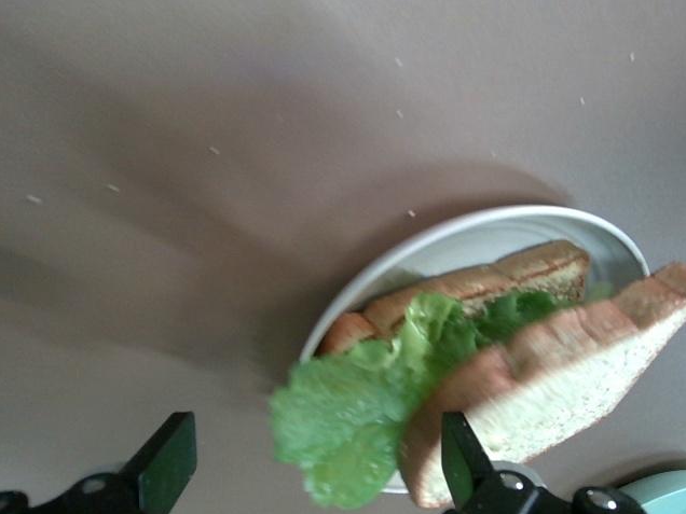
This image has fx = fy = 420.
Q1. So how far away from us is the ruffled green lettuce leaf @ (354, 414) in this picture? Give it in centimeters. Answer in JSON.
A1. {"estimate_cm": 17.2}

